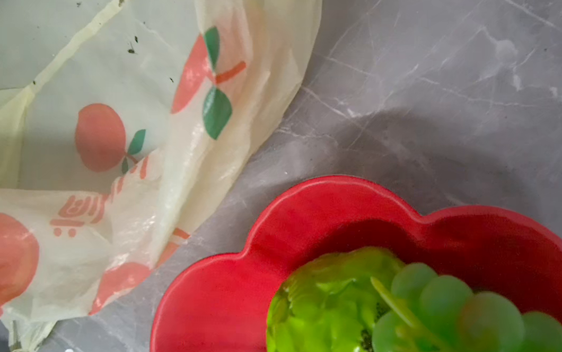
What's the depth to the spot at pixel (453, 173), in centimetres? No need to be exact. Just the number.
18
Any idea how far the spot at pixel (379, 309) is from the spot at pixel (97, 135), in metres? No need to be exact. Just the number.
0.24
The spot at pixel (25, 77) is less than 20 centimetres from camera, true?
No
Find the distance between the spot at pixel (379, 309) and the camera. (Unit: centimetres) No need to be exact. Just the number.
13
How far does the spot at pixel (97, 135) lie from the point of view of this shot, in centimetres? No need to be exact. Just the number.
30
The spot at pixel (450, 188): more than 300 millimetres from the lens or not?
No
